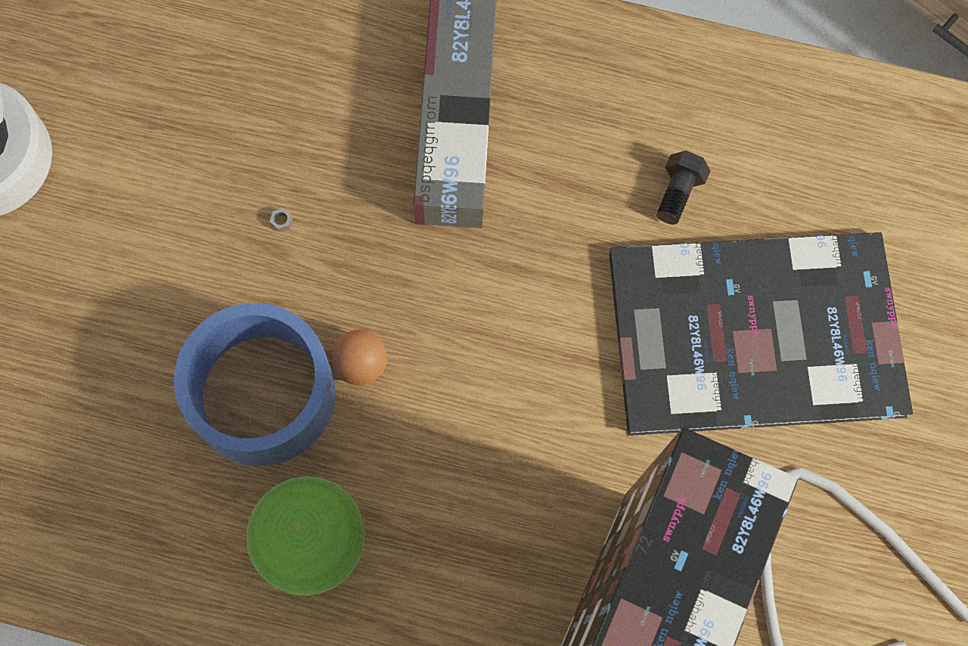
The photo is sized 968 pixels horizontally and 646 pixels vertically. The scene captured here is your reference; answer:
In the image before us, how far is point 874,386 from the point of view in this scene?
0.776 m

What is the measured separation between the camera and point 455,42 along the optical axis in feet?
2.668

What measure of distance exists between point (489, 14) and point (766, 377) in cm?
30.1

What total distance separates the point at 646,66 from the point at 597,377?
0.227 metres

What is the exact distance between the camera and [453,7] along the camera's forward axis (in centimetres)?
82.1

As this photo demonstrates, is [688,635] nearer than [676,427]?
Yes

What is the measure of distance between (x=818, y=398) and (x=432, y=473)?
24.8cm

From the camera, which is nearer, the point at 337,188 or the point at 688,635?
the point at 688,635

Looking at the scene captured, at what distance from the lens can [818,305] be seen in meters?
0.791

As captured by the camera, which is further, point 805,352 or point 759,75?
point 759,75

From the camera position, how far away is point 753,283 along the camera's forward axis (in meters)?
0.794

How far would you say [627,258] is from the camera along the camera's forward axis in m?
0.797

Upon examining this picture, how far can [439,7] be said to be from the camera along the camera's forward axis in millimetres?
820

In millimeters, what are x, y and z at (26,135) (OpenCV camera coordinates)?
(-295, -121, 788)

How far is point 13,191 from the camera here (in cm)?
78.8

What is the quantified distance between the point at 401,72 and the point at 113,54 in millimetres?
199

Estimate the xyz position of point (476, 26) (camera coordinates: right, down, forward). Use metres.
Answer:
(-0.005, -0.198, 0.817)
